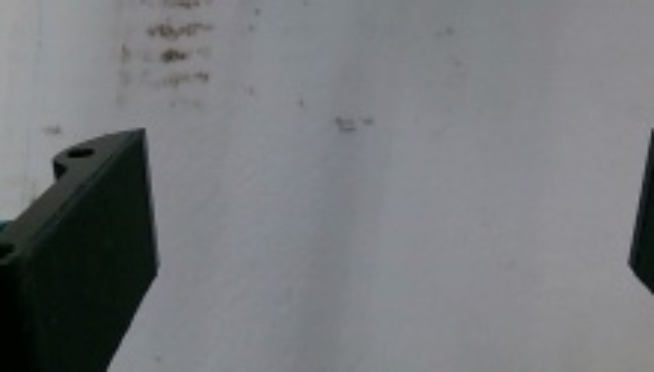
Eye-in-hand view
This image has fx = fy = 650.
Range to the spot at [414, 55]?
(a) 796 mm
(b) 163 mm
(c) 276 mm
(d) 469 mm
c
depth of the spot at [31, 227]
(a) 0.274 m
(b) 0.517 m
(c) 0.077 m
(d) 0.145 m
c
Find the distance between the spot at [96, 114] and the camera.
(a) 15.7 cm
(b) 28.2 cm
b
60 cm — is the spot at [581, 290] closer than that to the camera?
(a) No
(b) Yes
b
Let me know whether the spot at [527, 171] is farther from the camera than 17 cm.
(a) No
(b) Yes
b
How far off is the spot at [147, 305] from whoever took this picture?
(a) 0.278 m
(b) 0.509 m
a
